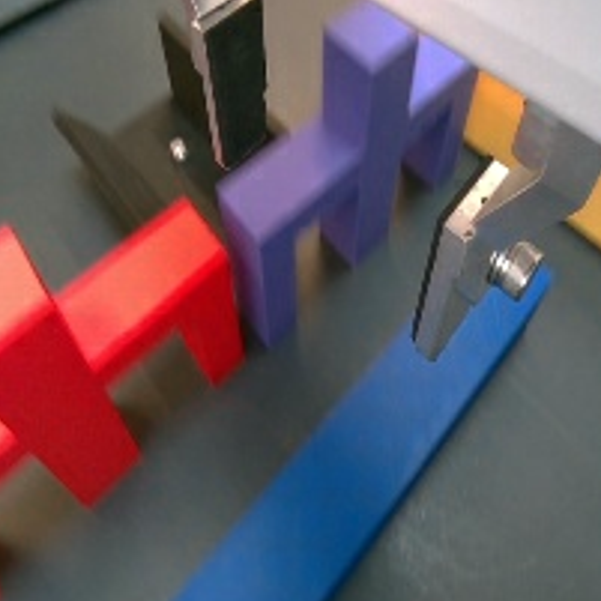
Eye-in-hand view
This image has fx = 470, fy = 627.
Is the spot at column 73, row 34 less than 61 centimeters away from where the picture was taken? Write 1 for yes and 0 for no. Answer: 1
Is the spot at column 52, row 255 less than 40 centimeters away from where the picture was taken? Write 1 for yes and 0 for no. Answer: 1
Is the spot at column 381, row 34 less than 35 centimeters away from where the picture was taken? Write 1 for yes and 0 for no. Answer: 1
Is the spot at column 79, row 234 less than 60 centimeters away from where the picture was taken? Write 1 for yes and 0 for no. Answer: 1
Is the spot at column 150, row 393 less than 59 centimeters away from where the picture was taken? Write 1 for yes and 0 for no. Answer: 1
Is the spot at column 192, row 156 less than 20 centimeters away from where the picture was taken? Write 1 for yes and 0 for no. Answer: 0
